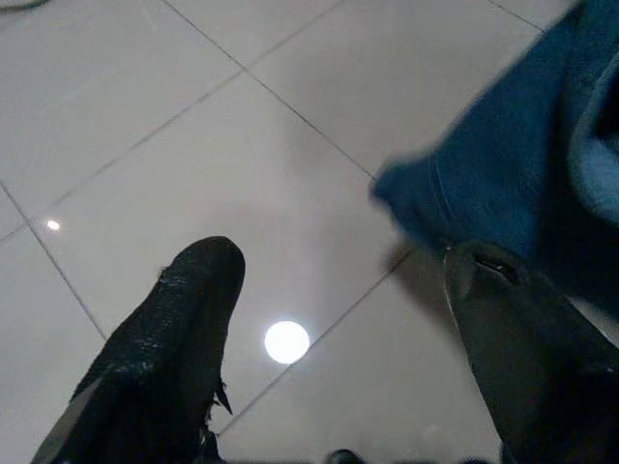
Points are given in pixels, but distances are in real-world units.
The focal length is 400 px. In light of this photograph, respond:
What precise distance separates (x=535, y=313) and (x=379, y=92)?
33.57 inches

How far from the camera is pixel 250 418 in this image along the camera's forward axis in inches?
24.09

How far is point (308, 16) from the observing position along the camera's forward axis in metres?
0.942

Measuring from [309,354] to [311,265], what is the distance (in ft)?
0.497

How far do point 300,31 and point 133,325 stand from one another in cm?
99.9

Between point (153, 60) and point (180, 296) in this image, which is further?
point (153, 60)

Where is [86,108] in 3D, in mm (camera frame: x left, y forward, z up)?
(512, 885, 279)

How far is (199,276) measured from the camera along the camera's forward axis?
78 mm

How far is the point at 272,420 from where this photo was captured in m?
0.609

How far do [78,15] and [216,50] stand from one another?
0.409 m

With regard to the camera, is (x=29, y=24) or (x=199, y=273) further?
(x=29, y=24)

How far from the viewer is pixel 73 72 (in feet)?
3.048

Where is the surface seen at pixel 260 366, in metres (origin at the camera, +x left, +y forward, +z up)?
(0.085, 0.639, -0.219)

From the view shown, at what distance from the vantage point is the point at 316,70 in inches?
34.91

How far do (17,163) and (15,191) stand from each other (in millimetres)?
70

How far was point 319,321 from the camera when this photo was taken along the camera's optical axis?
2.176 feet

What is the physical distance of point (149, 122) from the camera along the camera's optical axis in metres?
0.860

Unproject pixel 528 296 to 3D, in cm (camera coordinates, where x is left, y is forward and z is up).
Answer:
(-4.0, 7.3, -1.2)

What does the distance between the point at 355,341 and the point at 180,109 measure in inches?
24.32

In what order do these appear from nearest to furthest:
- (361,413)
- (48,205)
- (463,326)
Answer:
1. (463,326)
2. (361,413)
3. (48,205)

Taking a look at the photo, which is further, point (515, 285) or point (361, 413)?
point (361, 413)

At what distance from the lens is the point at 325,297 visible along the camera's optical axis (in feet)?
2.222

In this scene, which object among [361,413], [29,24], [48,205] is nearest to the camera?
[361,413]
